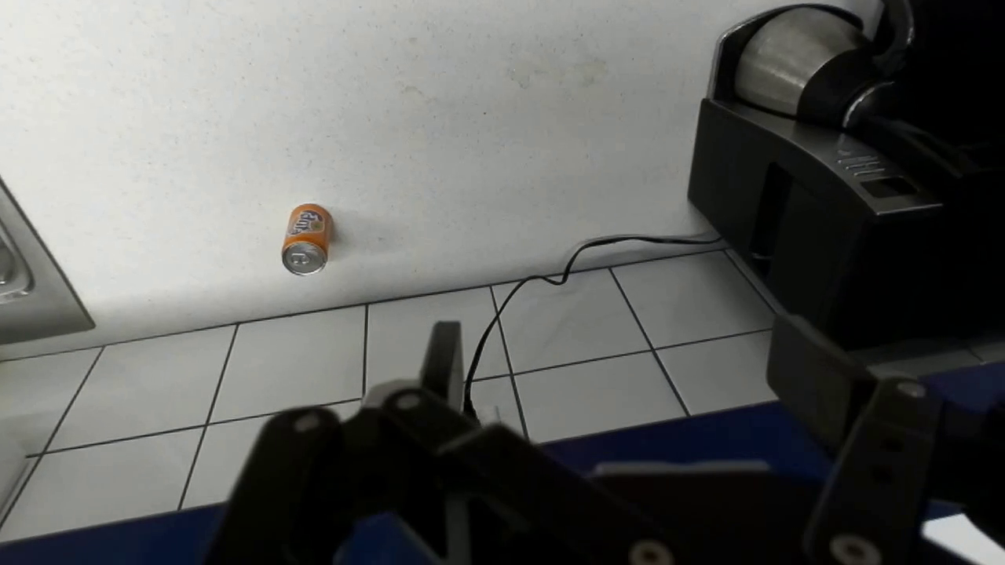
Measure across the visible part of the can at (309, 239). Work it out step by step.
Physical span ≈ 5.3 cm
Edges: (286, 235), (328, 243)
Apparent span = √((328 - 286)² + (243 - 235)²) = 43 px
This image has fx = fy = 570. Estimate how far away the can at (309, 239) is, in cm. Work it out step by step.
Depth = focal length × physical span / apparent span = 570 × 5.3 / 43 = 70.3 cm
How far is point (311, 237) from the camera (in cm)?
74.1
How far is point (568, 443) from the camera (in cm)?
28.3
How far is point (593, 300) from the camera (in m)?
0.902
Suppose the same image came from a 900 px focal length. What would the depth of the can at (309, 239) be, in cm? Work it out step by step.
Depth = focal length × physical span / apparent span = 900 × 5.3 / 43 = 110.9 cm
